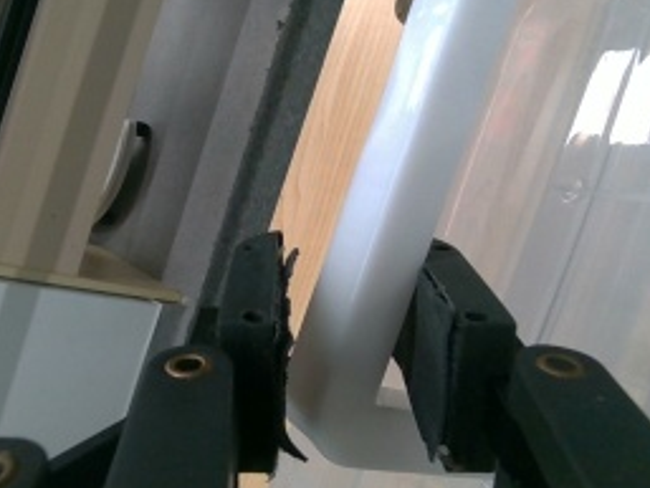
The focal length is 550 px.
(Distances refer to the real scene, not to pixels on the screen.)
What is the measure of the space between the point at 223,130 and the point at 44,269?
638 mm

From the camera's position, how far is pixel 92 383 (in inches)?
55.55

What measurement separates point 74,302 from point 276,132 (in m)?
0.675

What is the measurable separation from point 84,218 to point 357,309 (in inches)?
53.91

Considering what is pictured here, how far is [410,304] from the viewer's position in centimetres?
9.4

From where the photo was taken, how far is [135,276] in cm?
159.8

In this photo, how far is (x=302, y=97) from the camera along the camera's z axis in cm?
141.5

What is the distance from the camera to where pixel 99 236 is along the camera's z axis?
1960 millimetres

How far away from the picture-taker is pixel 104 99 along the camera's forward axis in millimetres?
1279

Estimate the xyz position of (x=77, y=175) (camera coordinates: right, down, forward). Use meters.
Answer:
(-0.597, -0.164, 1.279)

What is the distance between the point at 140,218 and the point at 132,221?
4.8 cm

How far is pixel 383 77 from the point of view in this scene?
44.0 cm

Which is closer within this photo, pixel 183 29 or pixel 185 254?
pixel 185 254

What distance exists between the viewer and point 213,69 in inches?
66.83

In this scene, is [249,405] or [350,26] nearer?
[249,405]

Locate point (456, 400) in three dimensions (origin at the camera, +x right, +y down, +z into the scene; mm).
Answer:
(18, 22, 78)

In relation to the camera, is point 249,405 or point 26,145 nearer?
point 249,405

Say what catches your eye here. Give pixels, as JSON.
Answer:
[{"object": "white handle", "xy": [367, 259]}]
